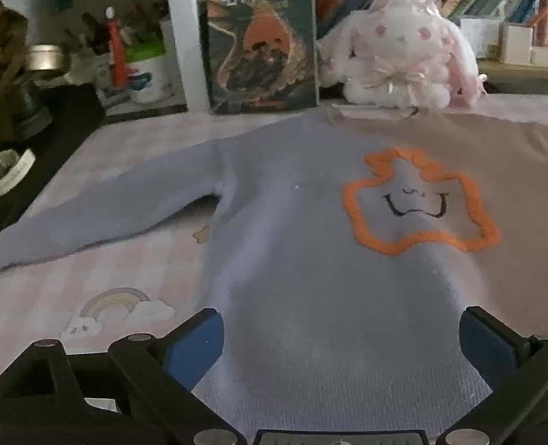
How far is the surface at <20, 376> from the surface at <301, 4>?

Just about 59.8 centimeters.

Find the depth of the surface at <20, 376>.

Looks like 8.1 centimeters.

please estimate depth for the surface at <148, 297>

34.7 centimeters from the camera.

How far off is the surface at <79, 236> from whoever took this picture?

That's 42.8 centimeters.

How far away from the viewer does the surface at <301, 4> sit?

Around 56.0 centimeters.

